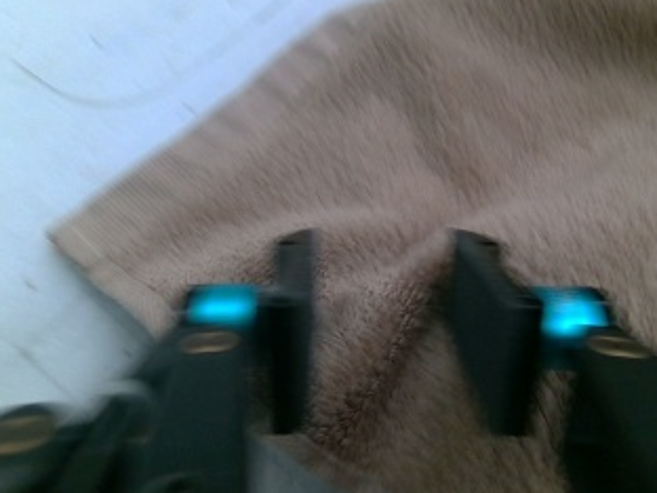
- hey which is further back, the spot at pixel (226,382) or the mat seen at (367,161)
= mat seen at (367,161)
- Find the distance between the spot at pixel (363,171) and the mat seen at (367,161). (Unit: inches) Leave out the unit.
= 0.2
- how far the spot at pixel (266,24) from the spot at pixel (226,382)
(Unit: inches) Leave out the unit.
= 5.5
